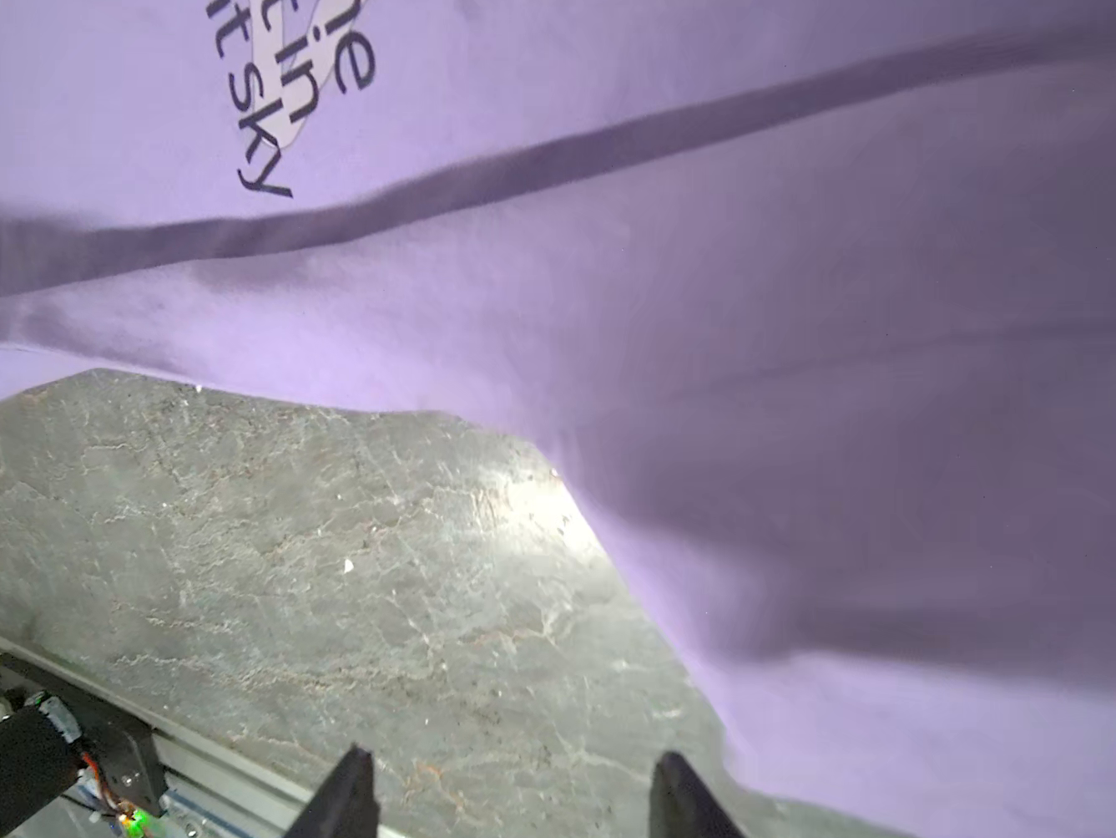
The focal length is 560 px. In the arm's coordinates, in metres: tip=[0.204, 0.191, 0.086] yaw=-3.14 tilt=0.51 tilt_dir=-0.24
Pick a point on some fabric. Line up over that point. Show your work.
Fabric: at (880, 251)
Spot straight below the gripper: (635, 567)
Error right in the picture: about 0.043 m
Error up in the picture: about 0.077 m
Picture right, in the arm's axes = (cos(yaw), sin(yaw)) = (cos(-3.14), sin(-3.14)) = (-1.000, -0.002)
Picture up, in the arm's axes = (-sin(yaw), cos(yaw)) = (0.002, -1.000)
Move = error right * picture right + error up * picture up = 0.043 * (-1.000, -0.002) + 0.077 * (0.002, -1.000) = (-0.043, -0.077) m
New position = tip + move = (0.204, 0.191) + (-0.043, -0.077) = (0.161, 0.114) m
Distance to move = sqrt((-0.043)^2 + (-0.077)^2) = 0.088 m
Lined up to begin with (within 0.02 m)? 0.088 >= 0.02, so no
